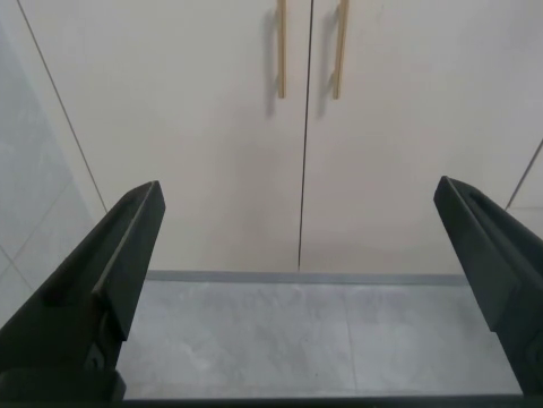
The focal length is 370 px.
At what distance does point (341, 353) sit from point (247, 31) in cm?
64.9

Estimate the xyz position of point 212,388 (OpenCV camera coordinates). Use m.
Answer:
(-0.119, 0.368, 0.735)

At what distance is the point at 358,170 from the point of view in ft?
2.064

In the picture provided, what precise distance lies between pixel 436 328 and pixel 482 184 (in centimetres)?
36.3

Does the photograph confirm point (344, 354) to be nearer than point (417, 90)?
No

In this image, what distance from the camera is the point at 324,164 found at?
2.043 ft

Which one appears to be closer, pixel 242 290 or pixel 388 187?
pixel 388 187

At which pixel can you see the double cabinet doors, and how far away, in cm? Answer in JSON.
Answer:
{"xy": [308, 135], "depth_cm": 58.3}

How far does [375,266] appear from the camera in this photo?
813mm

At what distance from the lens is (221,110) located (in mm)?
555

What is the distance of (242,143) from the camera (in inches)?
23.39

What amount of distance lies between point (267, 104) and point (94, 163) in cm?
31.0

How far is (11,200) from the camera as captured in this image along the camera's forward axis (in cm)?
48.6

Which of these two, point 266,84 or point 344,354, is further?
point 344,354

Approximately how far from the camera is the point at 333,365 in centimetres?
77.0

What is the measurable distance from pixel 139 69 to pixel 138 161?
161 mm

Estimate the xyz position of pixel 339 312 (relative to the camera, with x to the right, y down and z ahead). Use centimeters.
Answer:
(15.9, 25.1, 85.9)

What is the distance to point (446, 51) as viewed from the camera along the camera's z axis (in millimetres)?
489
